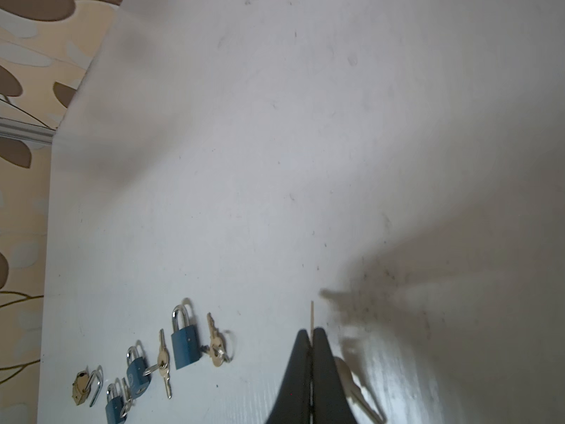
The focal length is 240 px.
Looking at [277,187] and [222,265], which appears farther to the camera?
[222,265]

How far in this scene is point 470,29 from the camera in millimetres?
82

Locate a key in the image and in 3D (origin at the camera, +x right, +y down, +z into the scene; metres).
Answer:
[311,316], at (0.017, 0.051, 0.125)

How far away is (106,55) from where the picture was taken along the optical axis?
421mm

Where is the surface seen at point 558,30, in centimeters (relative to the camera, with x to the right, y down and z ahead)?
(9.0, -5.6, 6.5)

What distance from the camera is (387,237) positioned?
0.329 feet

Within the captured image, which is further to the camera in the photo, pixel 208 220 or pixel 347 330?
pixel 208 220

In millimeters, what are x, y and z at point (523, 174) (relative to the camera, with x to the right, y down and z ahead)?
(82, -12, 70)

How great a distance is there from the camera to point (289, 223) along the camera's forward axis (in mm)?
139

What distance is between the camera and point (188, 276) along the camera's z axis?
21.1 centimetres

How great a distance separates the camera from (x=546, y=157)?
66mm

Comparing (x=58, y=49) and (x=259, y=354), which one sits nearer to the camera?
(x=259, y=354)

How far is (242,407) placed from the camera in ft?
0.519

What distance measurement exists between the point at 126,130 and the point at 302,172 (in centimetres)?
30.1

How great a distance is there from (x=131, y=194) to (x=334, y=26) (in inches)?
11.24

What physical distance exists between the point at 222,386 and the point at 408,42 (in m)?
0.219

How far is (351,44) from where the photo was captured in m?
0.117

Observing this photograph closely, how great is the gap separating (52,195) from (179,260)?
0.639 m
